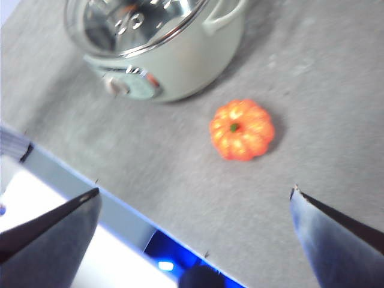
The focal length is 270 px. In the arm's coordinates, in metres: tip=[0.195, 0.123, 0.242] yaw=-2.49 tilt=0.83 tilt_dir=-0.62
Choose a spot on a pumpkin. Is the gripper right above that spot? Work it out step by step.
Pumpkin: at (242, 129)
Spot straight below the gripper: (252, 236)
Error right in the image ≈ 0.003 m
Error up in the image ≈ 0.122 m
Image right, in the arm's axes = (cos(yaw), sin(yaw)) = (cos(-2.49), sin(-2.49)) = (-0.795, -0.606)
Image up, in the arm's axes = (-sin(yaw), cos(yaw)) = (0.606, -0.795)
Move = error right * image right + error up * image up = 0.003 * (-0.795, -0.606) + 0.122 * (0.606, -0.795) = (0.072, -0.099) m
Goal = tip + move = (0.195, 0.123) + (0.072, -0.099) = (0.267, 0.024) m
Distance to move = sqrt(0.072^2 + (-0.099)^2) = 0.122 m
Lined up (within 0.02 m)? 0.122 >= 0.02, so no
